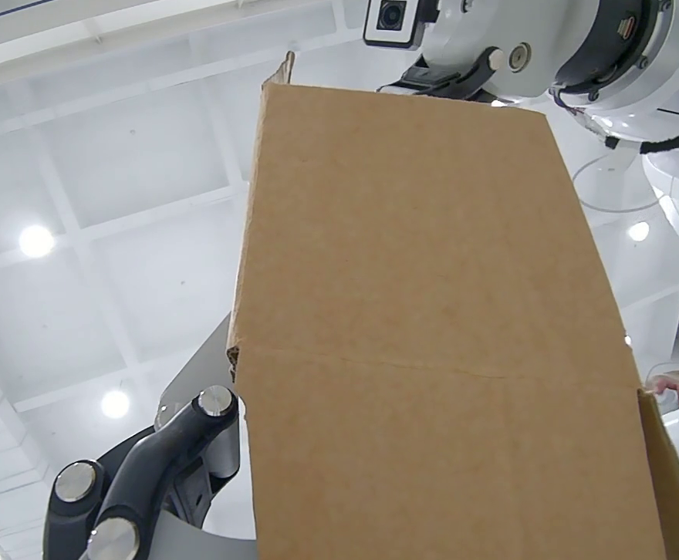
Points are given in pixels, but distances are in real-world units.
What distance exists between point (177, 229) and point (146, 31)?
4.717 ft

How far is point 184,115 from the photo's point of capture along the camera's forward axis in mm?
2627

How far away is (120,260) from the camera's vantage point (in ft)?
9.42

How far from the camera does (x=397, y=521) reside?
61 mm

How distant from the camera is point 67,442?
3399 millimetres

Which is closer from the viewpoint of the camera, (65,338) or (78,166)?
(78,166)

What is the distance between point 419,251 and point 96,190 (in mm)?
3228

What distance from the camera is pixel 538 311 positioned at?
86 millimetres

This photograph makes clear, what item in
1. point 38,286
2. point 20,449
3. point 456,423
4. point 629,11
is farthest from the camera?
point 20,449

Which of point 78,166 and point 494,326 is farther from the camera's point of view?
point 78,166

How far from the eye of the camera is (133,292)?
3021 millimetres

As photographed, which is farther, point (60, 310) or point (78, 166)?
point (60, 310)

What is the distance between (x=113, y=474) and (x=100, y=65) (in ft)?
10.42

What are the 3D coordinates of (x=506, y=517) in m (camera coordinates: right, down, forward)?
(0.028, 0.041, 0.066)

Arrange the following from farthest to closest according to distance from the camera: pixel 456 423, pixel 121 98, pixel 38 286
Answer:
pixel 38 286 > pixel 121 98 > pixel 456 423

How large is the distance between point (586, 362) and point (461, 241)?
35mm

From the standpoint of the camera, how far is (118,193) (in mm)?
2652

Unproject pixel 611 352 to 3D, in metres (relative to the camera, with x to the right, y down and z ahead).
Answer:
(0.056, 0.015, 0.085)

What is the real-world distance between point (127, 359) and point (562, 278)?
12.765 ft

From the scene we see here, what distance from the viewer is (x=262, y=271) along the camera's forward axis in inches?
2.96

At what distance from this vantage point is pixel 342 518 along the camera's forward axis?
0.195 feet

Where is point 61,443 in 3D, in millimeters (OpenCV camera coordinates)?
(-2997, 1782, 3380)

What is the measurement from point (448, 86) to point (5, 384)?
172.99 inches
